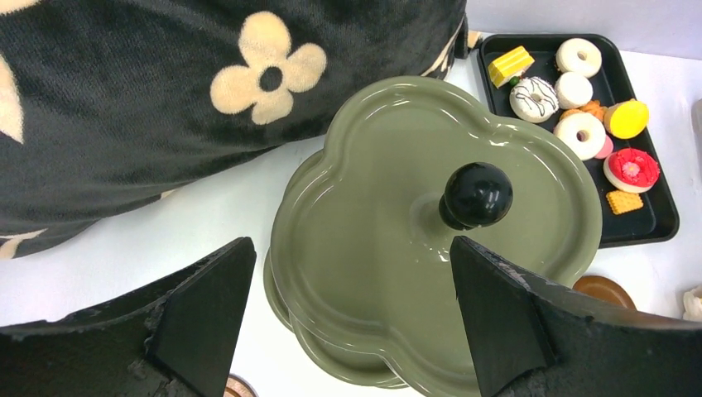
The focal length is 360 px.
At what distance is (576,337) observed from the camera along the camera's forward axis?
65 mm

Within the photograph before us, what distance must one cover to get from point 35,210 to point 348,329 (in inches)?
11.78

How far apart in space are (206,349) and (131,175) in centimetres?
27.5

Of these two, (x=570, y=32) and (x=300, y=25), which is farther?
(x=570, y=32)

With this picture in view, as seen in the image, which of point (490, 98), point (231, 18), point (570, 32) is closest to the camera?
point (231, 18)

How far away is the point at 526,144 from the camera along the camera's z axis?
23.9cm

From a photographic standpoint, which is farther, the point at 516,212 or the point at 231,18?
the point at 231,18

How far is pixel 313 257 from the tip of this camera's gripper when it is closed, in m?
0.07

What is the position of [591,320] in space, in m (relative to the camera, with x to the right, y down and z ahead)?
(0.042, 0.022, 0.064)

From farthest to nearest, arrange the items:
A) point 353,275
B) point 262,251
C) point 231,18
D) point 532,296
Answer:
point 262,251, point 231,18, point 353,275, point 532,296

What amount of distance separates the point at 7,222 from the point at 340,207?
0.998ft

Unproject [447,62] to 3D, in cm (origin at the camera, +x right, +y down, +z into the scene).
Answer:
(11.6, -17.6, 45.6)

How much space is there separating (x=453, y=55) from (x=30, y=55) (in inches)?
17.08

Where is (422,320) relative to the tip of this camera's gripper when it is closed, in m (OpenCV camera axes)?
(0.040, 0.051, 0.056)

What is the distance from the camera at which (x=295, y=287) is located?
7.81 inches

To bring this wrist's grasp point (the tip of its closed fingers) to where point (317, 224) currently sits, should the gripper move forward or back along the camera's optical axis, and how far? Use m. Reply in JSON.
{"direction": "forward", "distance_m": 0.065}

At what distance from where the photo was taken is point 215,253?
0.398 ft

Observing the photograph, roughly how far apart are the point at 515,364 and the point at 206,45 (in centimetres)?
27.9

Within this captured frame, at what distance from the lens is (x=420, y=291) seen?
21.0 centimetres

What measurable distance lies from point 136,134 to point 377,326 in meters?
0.24

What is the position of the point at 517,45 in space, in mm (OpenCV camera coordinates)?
(255, -245, 562)

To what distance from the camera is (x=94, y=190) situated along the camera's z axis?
0.31m

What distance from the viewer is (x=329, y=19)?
0.29 m

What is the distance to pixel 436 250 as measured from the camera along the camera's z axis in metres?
0.22

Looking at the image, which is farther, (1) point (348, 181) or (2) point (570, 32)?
(2) point (570, 32)

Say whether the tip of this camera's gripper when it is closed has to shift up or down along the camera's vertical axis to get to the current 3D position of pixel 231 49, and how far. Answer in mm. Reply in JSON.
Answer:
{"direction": "up", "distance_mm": 134}

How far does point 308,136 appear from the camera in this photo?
0.42 meters
